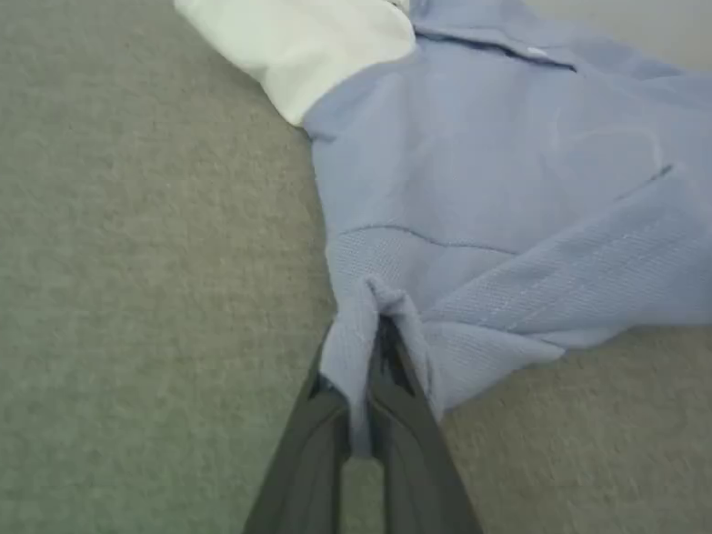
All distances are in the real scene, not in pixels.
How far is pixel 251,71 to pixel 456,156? 92 millimetres
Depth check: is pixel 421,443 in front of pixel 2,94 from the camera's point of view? yes
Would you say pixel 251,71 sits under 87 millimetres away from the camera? no
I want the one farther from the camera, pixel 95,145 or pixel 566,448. pixel 95,145
